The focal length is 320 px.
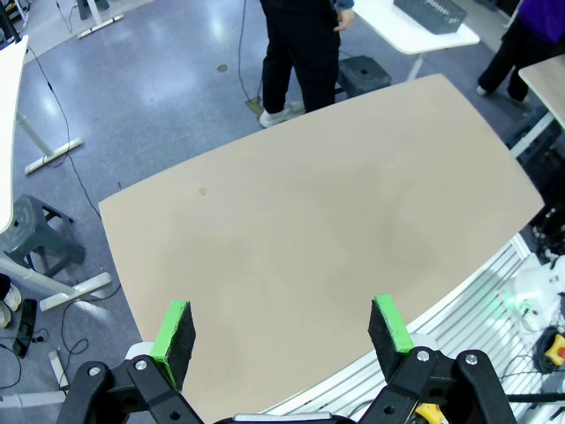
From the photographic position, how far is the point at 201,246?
69.4 cm

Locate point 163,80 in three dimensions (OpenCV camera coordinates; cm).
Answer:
(-86.7, -101.0, 209.9)

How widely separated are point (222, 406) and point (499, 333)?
80.8 centimetres

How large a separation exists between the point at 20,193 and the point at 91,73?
1141mm

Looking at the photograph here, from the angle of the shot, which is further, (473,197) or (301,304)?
(473,197)

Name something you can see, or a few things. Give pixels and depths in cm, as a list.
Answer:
- bare beige table (308, 222): 73.3 cm

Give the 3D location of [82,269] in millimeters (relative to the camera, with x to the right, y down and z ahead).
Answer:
(-1101, 283, 1521)

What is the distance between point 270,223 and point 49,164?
1918 mm

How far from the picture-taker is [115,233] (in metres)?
0.692

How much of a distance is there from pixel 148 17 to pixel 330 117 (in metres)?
2.693

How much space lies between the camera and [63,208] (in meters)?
1.655

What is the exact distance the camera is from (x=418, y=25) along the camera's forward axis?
1.145 m

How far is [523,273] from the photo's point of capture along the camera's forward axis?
0.802 m

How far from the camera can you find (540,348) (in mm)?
730

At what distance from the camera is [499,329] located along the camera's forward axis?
77.7 centimetres

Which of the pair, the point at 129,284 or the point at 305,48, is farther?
the point at 305,48

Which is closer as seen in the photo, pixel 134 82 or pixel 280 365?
pixel 280 365

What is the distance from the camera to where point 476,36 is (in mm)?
1170
